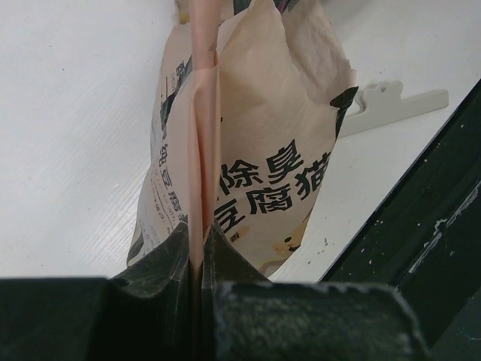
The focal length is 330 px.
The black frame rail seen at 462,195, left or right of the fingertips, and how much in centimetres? right by 28.0
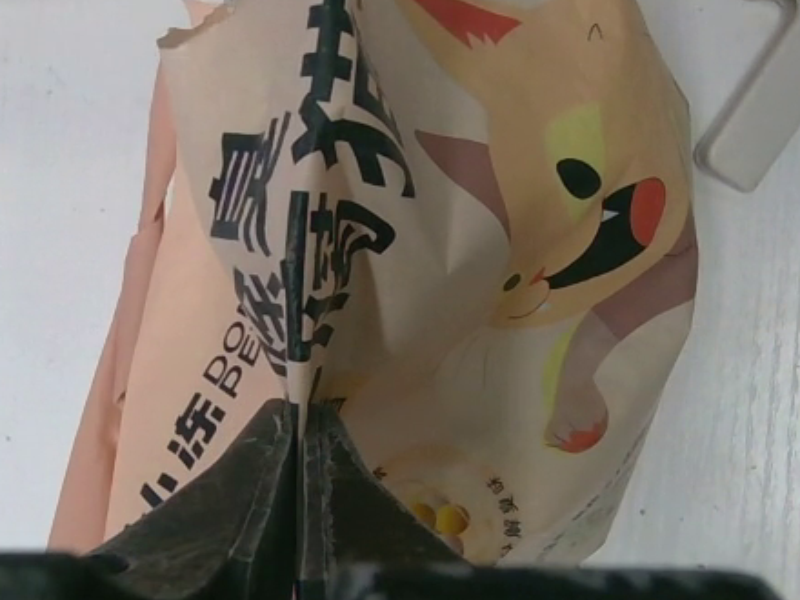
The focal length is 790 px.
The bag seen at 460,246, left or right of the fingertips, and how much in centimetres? right by 2.9
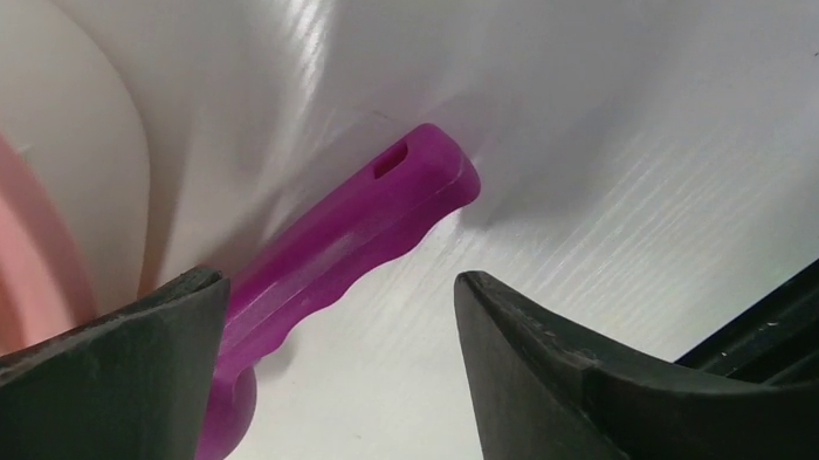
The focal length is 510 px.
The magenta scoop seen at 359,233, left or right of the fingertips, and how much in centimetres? right by 0.6
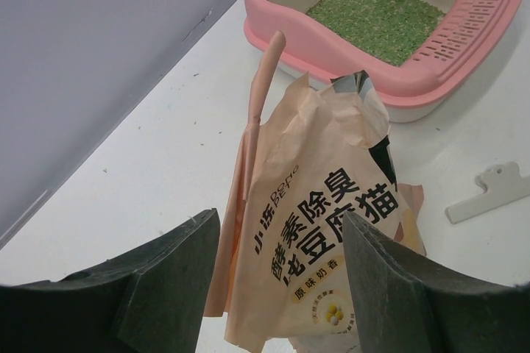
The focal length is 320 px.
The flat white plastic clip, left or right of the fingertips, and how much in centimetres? right by 26.3
